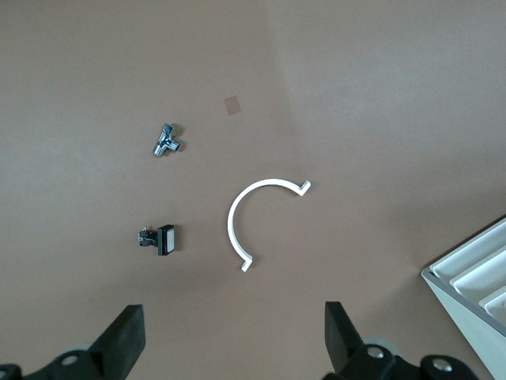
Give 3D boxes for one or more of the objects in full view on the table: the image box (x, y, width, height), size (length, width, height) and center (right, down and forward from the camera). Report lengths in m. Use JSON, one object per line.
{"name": "white curved plastic part", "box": [228, 179, 84, 93], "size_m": [0.194, 0.092, 0.022], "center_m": [0.008, 0.041, 0.550]}

